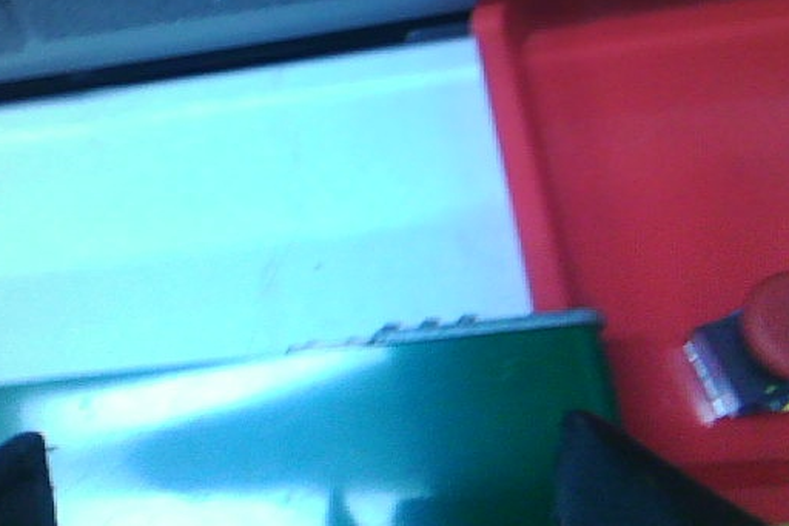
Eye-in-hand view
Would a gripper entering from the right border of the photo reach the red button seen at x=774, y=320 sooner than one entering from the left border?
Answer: yes
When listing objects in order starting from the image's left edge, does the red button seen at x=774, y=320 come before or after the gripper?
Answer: after
